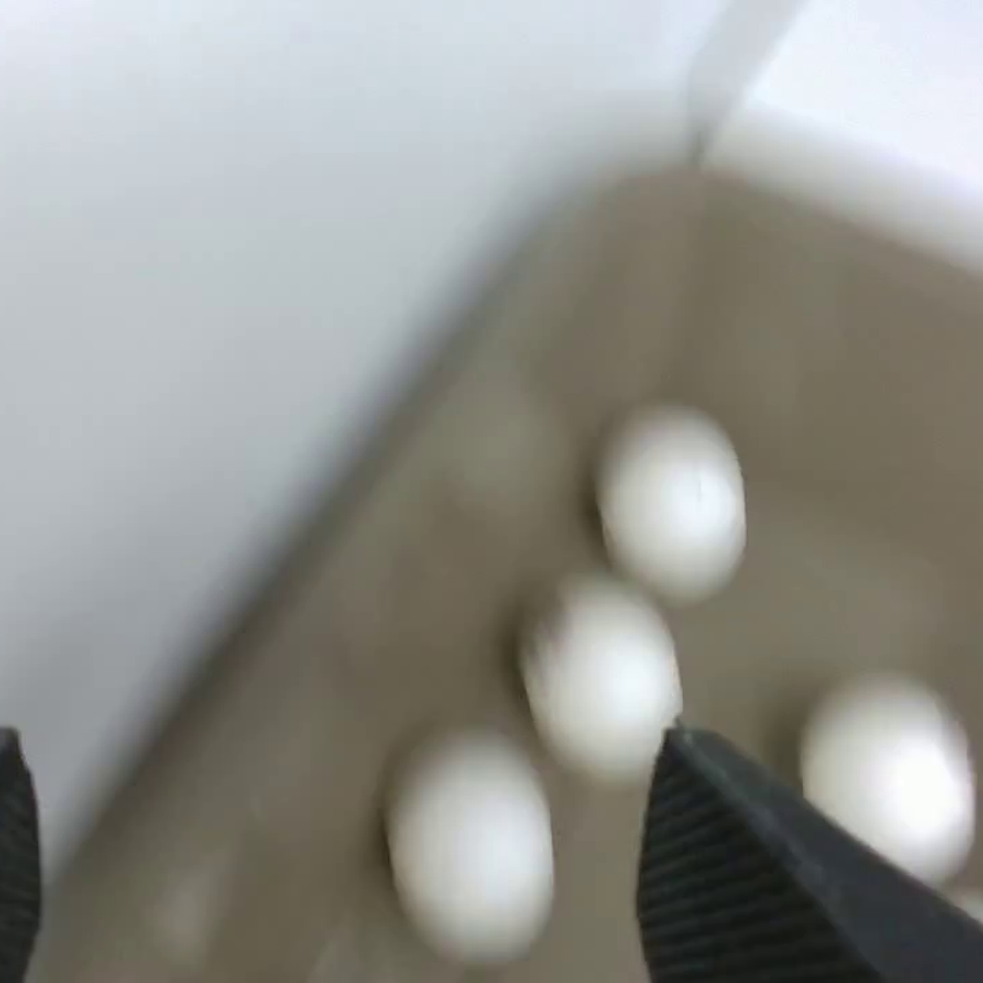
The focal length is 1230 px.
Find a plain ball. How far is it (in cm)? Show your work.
Location: (471, 830)
Edges: (389, 854), (551, 843)
Size in pixels = √((551 − 389)² + (854 − 843)²) = 162 px
Actual size ≈ 4.2 cm
Depth = focal length × actual size ÷ size in pixels = 1230 × 4.2 ÷ 162 = 31.9 cm
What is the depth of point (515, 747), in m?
0.348
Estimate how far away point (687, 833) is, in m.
0.106
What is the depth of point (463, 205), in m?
0.285
